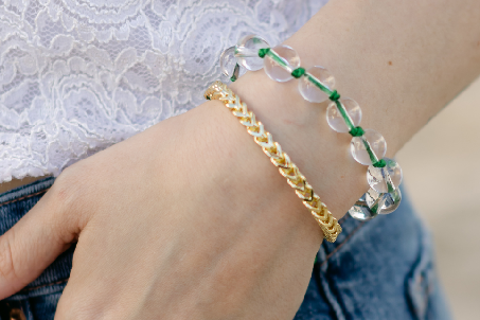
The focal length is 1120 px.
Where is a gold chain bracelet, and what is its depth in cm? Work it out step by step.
Location: (277, 158)
Opposite edges: (215, 82), (338, 234)
Apparent size = √((338 − 215)² + (234 − 82)²) = 196 px
Actual size ≈ 6.2 cm
Depth = focal length × actual size ÷ apparent size = 1120 × 6.2 ÷ 196 = 35.4 cm
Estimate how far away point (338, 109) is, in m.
0.355
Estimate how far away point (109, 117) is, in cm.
38.1
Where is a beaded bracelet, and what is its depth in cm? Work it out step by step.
Location: (337, 117)
Opposite edges: (248, 34), (401, 199)
Apparent size = √((401 − 248)² + (199 − 34)²) = 225 px
Actual size ≈ 7.2 cm
Depth = focal length × actual size ÷ apparent size = 1120 × 7.2 ÷ 225 = 35.8 cm
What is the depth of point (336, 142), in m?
0.361
